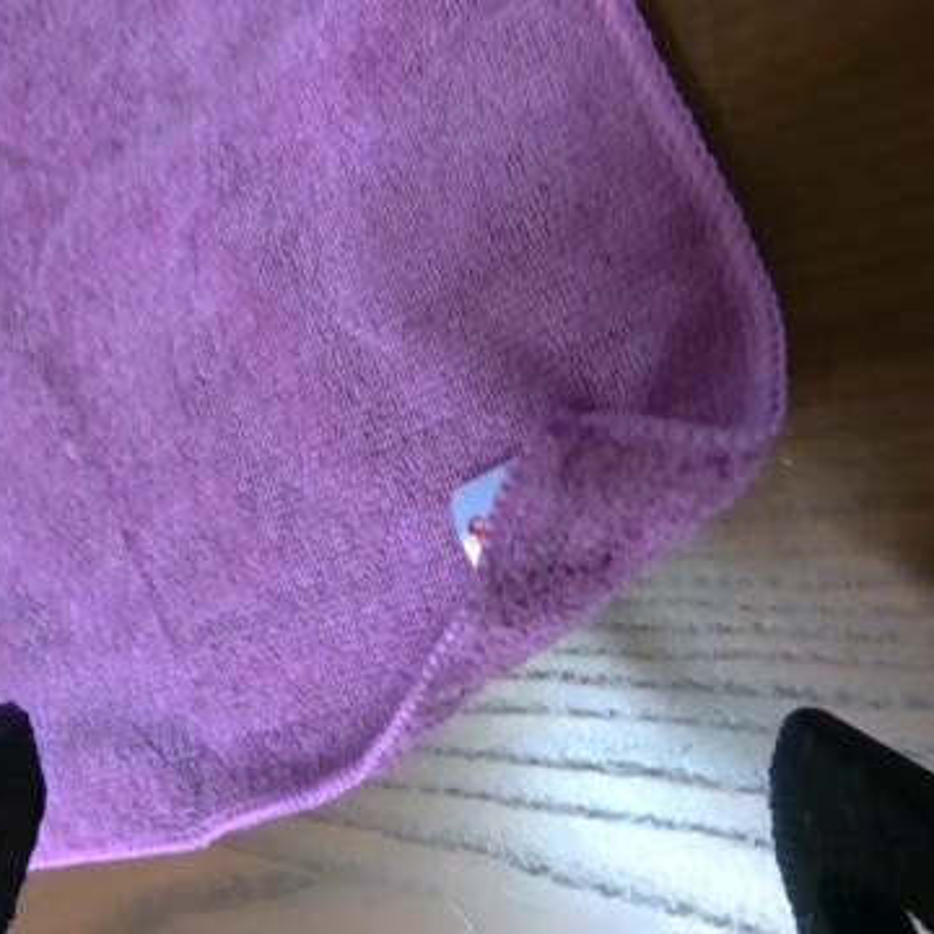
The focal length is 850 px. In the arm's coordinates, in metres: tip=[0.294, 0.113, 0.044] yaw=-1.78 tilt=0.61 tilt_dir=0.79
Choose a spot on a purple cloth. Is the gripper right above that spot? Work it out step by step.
Purple cloth: at (169, 273)
Where the gripper would land: (520, 670)
Offset right in the image ≈ -0.087 m
Offset up in the image ≈ 0.064 m
Image right, in the arm's axes = (cos(yaw), sin(yaw)) = (cos(-1.78), sin(-1.78)) = (-0.208, -0.978)
Image up, in the arm's axes = (-sin(yaw), cos(yaw)) = (0.978, -0.208)
Move = offset right × image right + offset up × image up = -0.087 × (-0.208, -0.978) + 0.064 × (0.978, -0.208) = (0.081, 0.072) m
Target = tip + move = (0.294, 0.113) + (0.081, 0.072) = (0.375, 0.185) m
Distance to move = √(0.081² + 0.072²) = 0.108 m
Lined up (within 0.02 m)? 0.108 ≥ 0.02, so no
